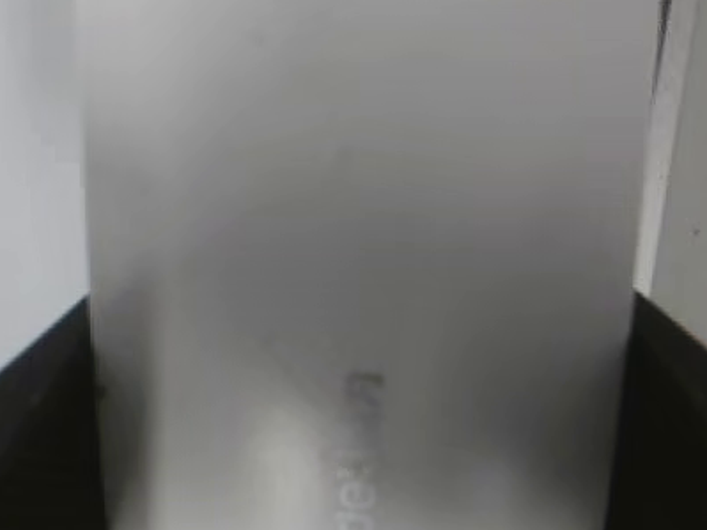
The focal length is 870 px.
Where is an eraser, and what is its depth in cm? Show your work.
Location: (360, 210)
Edges: (89, 233), (635, 233)
Span in the image = 635 - 89 = 546 px
Real span ~ 6.1 cm
Depth = focal length * real span / span in the image = 870 * 6.1 / 546 = 9.7 cm
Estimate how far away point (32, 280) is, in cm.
17.7
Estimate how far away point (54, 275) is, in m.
0.177
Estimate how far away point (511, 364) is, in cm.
10.0
